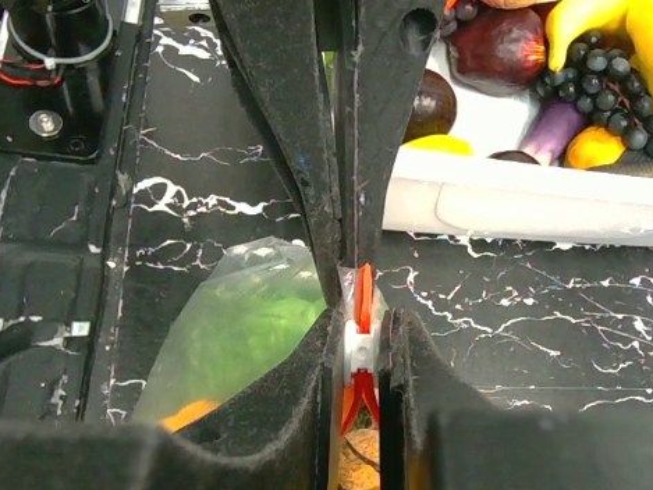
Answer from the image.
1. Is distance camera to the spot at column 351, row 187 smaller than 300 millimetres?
Yep.
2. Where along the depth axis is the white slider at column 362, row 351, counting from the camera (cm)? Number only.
13.5
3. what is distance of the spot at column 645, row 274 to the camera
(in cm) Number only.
51.2
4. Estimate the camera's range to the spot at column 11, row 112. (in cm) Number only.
43.2
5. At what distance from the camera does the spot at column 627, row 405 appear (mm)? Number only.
459
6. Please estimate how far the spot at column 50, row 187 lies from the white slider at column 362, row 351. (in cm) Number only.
35.2
